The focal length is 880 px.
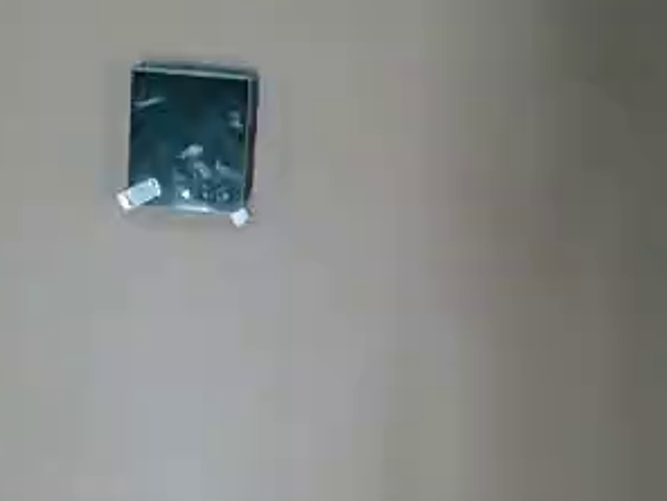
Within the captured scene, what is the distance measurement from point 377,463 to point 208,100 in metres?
0.251

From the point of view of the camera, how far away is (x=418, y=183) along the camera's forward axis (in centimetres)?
54.6

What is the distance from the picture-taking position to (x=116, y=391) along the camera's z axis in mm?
563

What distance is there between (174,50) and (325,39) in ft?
0.303

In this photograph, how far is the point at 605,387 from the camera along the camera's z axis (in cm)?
55.1

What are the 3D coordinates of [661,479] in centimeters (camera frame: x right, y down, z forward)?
(21.3, 14.9, 55.3)

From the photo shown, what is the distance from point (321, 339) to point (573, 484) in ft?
0.621

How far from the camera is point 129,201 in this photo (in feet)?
1.794

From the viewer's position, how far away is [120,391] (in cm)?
56.3

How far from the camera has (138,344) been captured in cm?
56.0

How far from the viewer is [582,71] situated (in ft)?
1.761

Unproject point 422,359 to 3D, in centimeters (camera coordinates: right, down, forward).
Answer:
(5.7, 7.0, 55.4)

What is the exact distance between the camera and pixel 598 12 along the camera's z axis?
0.534 m

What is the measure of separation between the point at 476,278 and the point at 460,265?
0.013 meters

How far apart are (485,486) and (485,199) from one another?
18.5 centimetres

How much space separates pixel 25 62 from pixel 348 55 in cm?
19.8

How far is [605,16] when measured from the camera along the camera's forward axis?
53.4 cm

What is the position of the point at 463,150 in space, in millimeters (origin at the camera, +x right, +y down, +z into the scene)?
(80, -61, 544)
